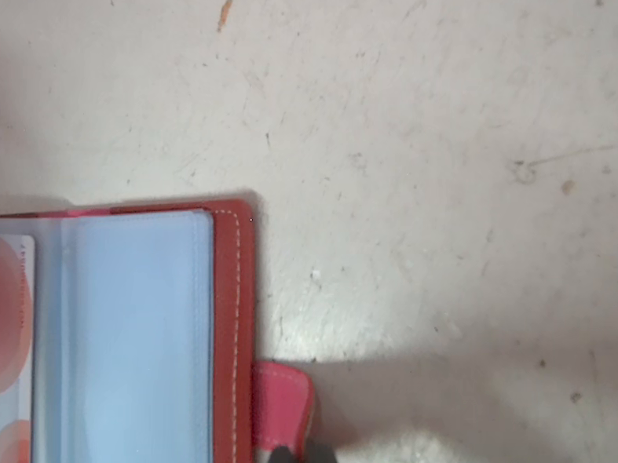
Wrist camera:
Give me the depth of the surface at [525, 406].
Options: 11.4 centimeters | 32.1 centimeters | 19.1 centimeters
11.4 centimeters
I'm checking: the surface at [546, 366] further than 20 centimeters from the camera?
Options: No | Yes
No
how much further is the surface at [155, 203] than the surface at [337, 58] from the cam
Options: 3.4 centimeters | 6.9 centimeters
3.4 centimeters
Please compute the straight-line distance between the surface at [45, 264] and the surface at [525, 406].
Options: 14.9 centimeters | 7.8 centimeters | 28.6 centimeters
14.9 centimeters
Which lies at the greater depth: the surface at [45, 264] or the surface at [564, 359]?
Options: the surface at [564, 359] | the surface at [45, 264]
the surface at [45, 264]
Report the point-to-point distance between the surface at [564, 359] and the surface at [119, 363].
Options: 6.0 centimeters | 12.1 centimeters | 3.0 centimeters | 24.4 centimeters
12.1 centimeters
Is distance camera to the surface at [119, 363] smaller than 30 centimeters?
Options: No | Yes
Yes
